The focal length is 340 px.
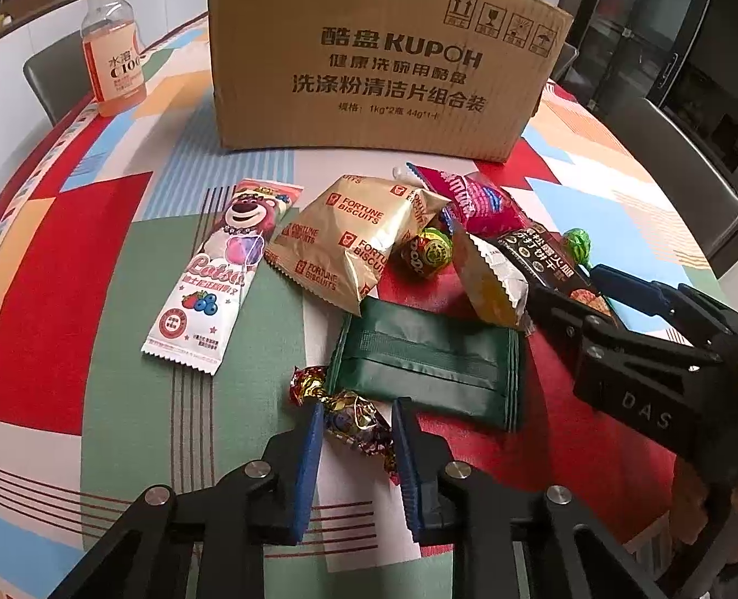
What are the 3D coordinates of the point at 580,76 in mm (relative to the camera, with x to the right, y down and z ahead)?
(1197, -1280, 1313)

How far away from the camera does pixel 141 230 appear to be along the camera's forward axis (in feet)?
0.56

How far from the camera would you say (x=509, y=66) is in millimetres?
177

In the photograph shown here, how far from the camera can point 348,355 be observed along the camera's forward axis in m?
0.14

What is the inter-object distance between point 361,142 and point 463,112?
0.259ft

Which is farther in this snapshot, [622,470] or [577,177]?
[577,177]

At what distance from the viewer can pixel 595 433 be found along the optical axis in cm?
14.3

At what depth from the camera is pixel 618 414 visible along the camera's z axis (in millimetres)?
91

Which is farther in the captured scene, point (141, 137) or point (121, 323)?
point (141, 137)

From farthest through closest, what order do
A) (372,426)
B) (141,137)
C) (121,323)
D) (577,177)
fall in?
(577,177) → (141,137) → (121,323) → (372,426)

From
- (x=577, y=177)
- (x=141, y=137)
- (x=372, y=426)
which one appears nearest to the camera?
(x=372, y=426)

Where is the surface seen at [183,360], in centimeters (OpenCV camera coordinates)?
(-7.8, 2.5, 12.5)

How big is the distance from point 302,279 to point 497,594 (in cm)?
14.2

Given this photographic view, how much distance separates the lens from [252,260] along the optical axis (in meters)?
0.16

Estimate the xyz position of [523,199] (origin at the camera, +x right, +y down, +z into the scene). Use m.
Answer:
(0.123, -0.081, 0.241)

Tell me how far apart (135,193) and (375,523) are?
244mm

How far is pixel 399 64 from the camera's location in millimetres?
176

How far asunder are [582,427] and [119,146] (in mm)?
401

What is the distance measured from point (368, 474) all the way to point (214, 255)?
0.12 m

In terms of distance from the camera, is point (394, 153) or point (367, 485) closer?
point (367, 485)

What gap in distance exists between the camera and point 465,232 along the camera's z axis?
143 mm

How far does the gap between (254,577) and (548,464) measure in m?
0.14

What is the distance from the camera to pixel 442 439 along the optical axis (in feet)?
0.29
